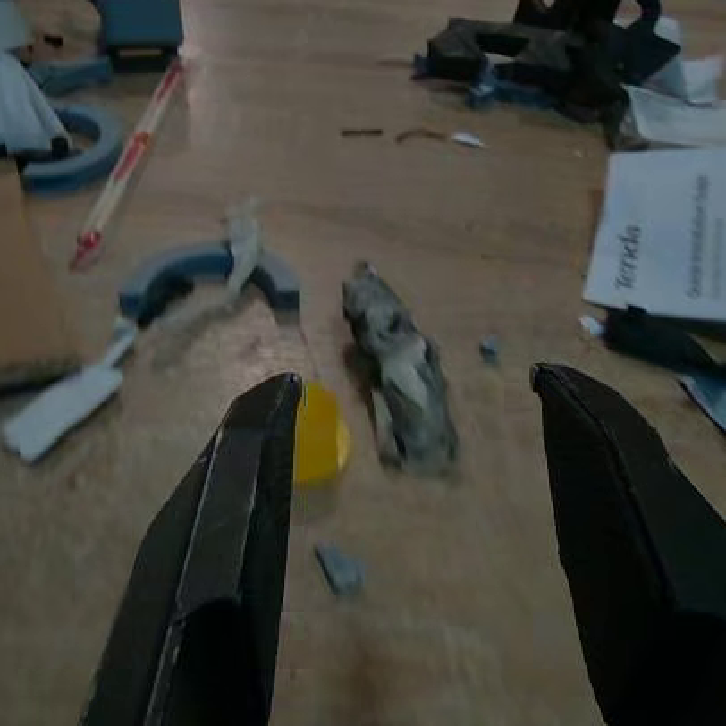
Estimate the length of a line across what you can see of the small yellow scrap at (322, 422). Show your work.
Real span ≈ 3.0 cm
Edge pixels: (321, 486), (324, 387)
Apparent span = sqrt((324 - 321)^2 + (486 - 387)^2) = 99 px
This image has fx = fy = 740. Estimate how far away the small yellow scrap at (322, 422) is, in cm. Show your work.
Depth = focal length * real span / apparent span = 740 * 3.0 / 99 = 22.4 cm
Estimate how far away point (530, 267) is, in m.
0.325
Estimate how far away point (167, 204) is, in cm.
33.7
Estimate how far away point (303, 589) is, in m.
0.199
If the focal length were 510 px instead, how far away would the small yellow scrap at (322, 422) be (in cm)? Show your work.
Depth = focal length * real span / apparent span = 510 * 3.0 / 99 = 15.5 cm
